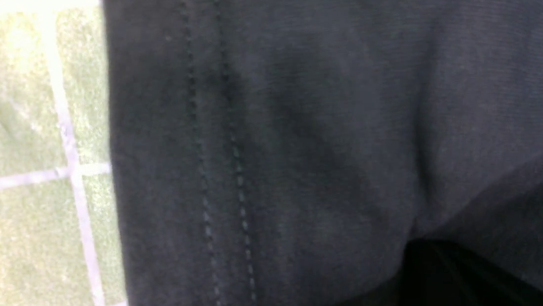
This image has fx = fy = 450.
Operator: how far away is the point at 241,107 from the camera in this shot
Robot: 0.098 metres or so.
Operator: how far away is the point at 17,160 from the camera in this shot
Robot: 0.101 metres or so.
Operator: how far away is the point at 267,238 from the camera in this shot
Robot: 0.099 metres or so.
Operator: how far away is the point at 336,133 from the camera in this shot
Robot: 0.100 metres or so.
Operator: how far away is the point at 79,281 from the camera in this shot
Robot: 0.110 metres or so.
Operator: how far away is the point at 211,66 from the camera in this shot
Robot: 0.097 metres or so.
